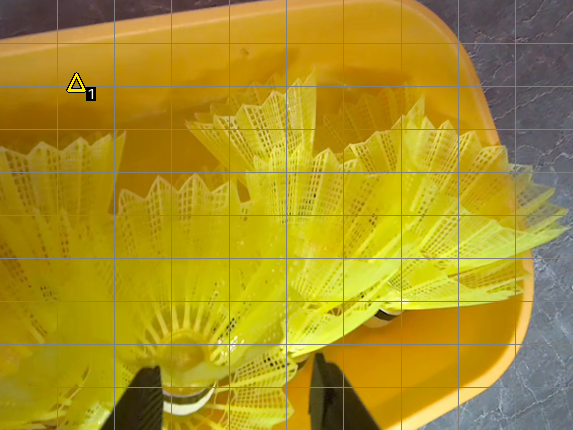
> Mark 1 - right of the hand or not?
no
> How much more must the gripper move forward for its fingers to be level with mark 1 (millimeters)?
90 mm forward.
